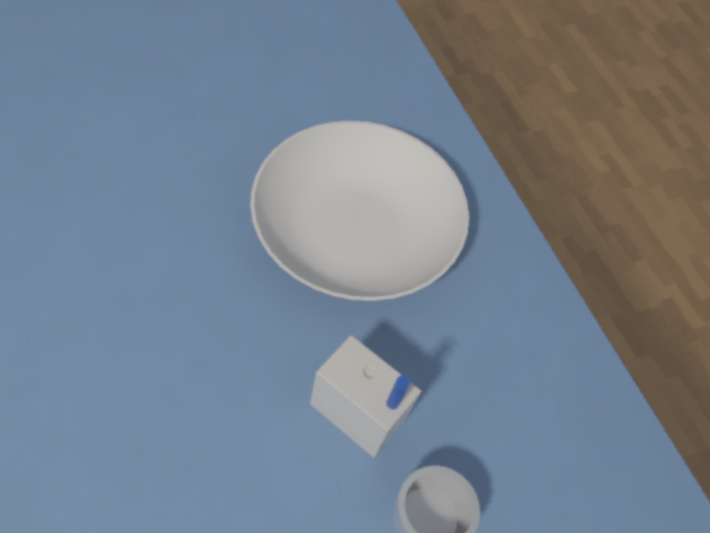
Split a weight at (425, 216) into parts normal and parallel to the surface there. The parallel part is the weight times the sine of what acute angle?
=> 32°
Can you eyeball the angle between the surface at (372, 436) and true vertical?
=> 0°
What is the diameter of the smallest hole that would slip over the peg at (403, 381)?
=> 0.01 meters
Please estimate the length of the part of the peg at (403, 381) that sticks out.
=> 0.04 meters
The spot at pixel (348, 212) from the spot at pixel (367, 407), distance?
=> 0.22 meters
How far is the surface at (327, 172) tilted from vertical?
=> 60°
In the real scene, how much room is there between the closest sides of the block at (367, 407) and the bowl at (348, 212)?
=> 0.04 meters
